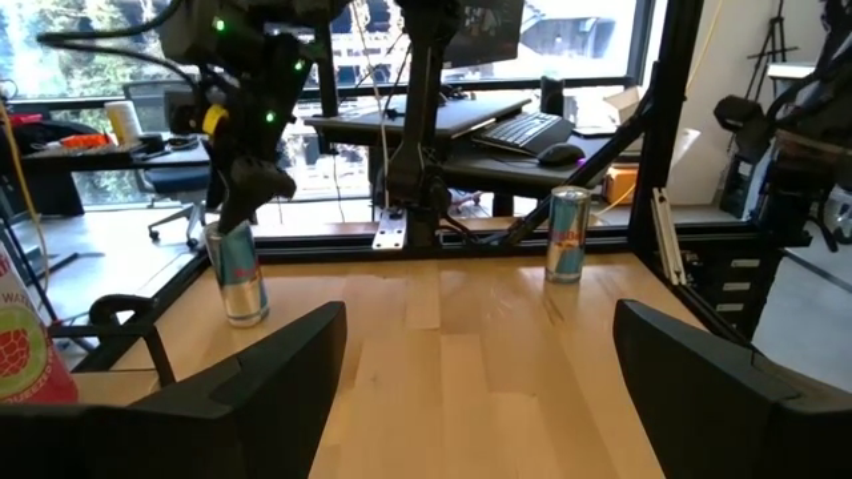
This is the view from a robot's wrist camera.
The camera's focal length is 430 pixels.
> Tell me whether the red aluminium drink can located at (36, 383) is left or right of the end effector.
left
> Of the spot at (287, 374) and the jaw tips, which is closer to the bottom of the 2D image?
the spot at (287, 374)
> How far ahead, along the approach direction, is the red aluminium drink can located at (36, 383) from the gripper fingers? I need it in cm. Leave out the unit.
7.7
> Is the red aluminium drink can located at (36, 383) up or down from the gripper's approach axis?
down
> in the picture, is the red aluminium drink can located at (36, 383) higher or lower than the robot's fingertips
lower
